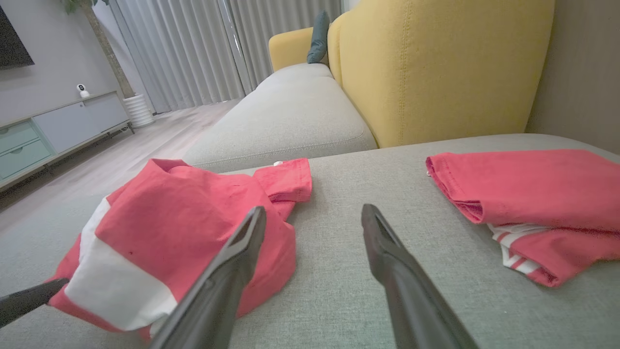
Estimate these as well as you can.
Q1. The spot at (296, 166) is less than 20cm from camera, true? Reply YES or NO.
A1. NO.

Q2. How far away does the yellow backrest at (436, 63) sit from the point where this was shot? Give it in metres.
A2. About 0.448m.

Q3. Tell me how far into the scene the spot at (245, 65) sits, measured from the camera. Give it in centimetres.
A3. About 345.4cm.

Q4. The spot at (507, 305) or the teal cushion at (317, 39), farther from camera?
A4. The teal cushion at (317, 39).

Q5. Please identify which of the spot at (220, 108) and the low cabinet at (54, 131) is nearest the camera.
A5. The low cabinet at (54, 131).

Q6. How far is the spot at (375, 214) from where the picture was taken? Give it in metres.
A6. About 0.097m.

